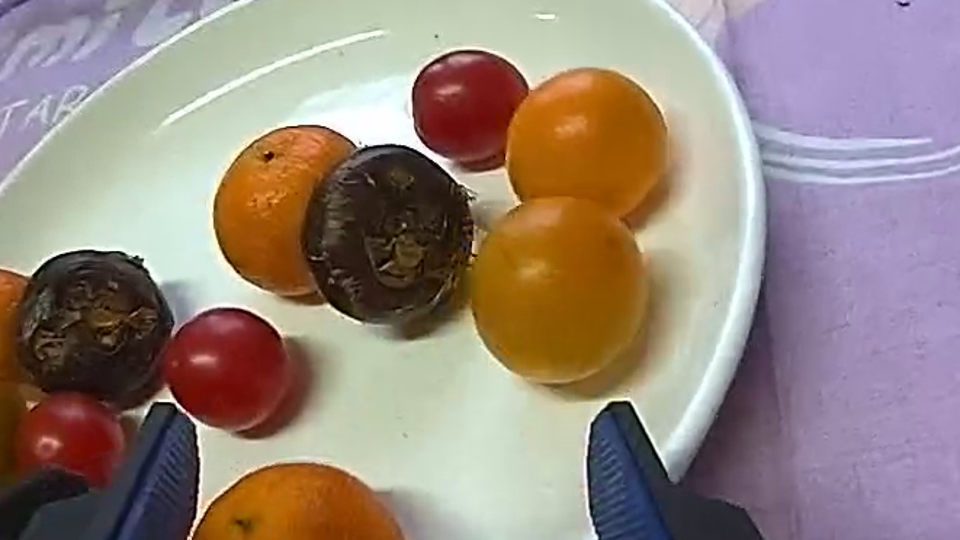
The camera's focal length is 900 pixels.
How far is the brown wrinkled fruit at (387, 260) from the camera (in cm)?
21.1
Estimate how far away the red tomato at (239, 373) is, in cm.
22.0
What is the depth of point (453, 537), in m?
0.177
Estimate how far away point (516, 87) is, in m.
0.239
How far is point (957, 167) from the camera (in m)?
0.181
